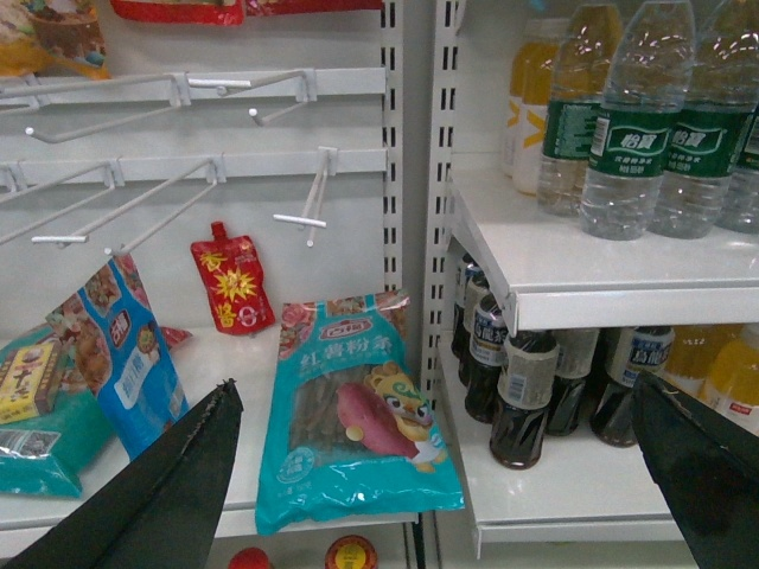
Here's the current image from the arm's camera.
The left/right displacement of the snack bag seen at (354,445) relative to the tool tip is 43 millimeters to the left.
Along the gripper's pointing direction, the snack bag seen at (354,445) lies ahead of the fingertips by 275 millimeters.
